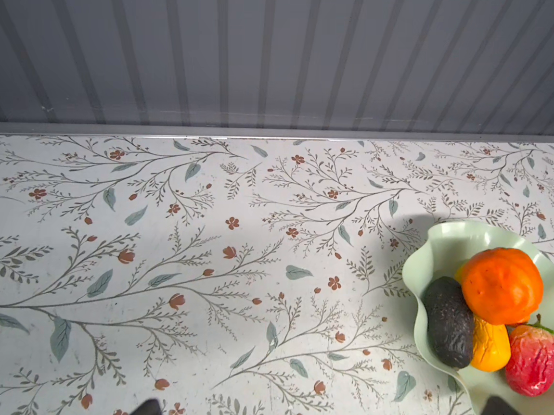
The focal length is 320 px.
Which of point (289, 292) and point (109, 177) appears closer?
point (289, 292)

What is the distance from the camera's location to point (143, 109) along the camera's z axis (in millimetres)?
509

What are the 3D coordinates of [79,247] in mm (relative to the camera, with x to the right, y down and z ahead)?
(-203, 42, 371)

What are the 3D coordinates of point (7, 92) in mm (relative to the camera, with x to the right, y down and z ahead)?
(-332, -132, 469)

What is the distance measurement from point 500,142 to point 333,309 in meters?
0.497

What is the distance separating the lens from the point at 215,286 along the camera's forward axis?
357 millimetres

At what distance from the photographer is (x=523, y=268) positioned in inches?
10.91

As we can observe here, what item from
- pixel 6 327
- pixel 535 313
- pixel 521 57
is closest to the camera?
pixel 6 327

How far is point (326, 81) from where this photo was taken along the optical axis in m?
0.508

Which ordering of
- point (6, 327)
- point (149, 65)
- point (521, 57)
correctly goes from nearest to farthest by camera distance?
point (6, 327) → point (149, 65) → point (521, 57)

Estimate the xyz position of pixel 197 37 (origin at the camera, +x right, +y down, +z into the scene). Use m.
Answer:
(-0.096, -0.199, 0.442)

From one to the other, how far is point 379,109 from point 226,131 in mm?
262

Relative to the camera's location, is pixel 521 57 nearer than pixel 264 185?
No

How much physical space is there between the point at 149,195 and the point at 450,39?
477 mm

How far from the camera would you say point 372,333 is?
341mm

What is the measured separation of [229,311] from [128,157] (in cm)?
24.0

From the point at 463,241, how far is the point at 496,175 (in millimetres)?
245

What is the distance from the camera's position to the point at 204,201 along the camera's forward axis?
424 mm

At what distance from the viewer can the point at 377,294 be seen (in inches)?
14.55

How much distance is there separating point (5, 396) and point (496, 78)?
29.32 inches

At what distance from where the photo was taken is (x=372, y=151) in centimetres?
52.4

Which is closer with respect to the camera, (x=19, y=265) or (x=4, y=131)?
(x=19, y=265)

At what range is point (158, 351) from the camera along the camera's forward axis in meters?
0.313
